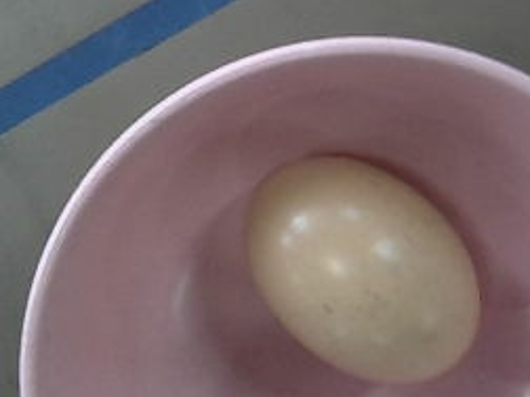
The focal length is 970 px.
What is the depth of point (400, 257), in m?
0.21
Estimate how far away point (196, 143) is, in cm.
20.6
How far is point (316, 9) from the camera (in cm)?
23.7
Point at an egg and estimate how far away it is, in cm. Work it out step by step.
Location: (364, 269)
Edges: (269, 176), (455, 362)
Size in pixels = sqrt((455 - 269)**2 + (362 - 176)**2) = 263 px
True size ~ 5.8 cm
Distance from the camera = focal length * true size / size in pixels = 970 * 5.8 / 263 = 21.4 cm
